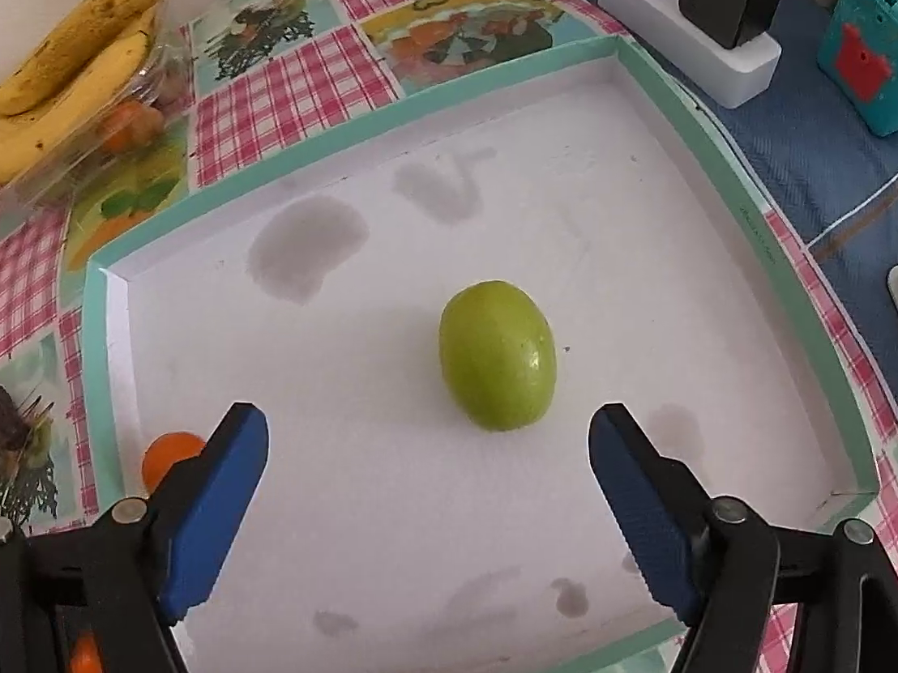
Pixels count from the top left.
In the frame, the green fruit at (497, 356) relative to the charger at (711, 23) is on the left.
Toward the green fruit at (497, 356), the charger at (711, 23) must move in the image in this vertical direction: down.
